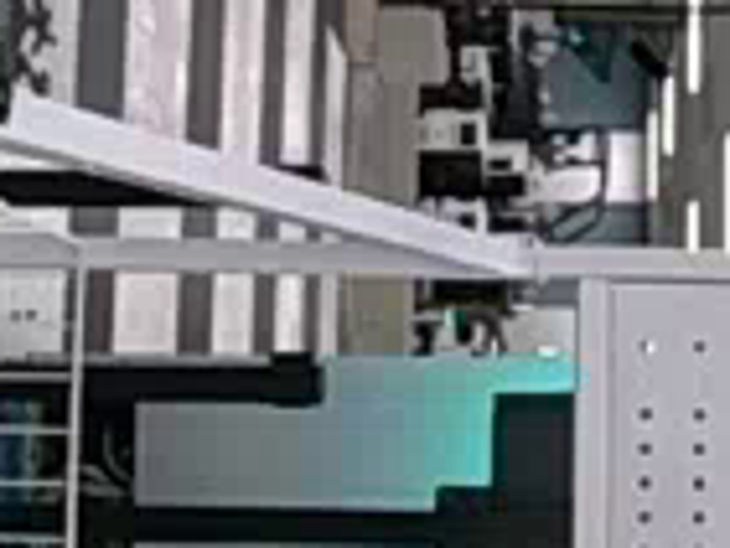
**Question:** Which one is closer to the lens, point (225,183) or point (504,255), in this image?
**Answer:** point (225,183)

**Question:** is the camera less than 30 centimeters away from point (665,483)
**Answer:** no

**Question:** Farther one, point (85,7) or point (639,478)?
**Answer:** point (85,7)

